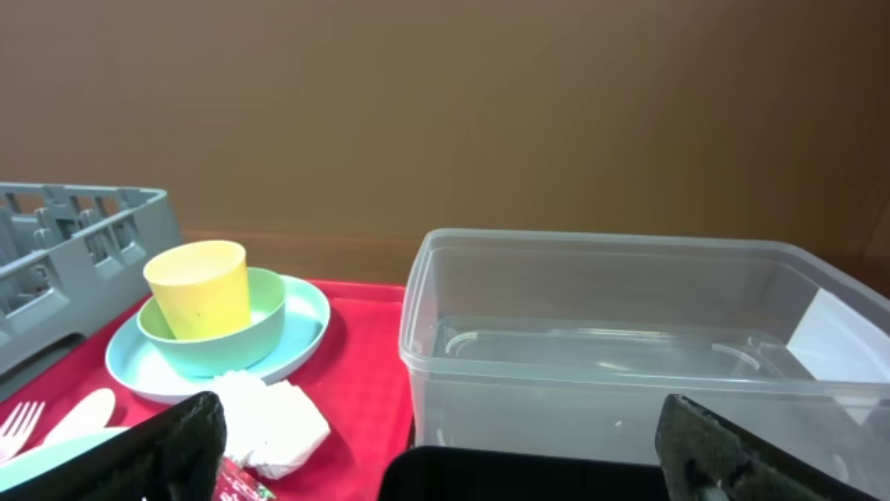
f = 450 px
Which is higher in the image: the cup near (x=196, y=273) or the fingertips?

The cup near (x=196, y=273)

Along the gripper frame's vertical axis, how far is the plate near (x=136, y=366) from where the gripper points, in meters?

0.168 m down

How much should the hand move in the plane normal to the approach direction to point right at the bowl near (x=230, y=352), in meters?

0.163 m left / 0.144 m down

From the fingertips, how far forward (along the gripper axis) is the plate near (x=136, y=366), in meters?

Approx. 0.219 m

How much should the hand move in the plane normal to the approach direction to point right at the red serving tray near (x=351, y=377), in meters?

0.076 m left / 0.182 m down

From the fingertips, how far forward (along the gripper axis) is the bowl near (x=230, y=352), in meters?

Approx. 0.207 m

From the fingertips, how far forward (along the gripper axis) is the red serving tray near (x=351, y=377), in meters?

Approx. 0.224 m

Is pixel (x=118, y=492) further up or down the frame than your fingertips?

Down

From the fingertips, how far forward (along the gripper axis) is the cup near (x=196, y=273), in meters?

Approx. 0.242 m

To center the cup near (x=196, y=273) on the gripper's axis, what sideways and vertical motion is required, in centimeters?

19.5 cm left / 9.4 cm down

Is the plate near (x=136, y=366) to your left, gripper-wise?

Yes

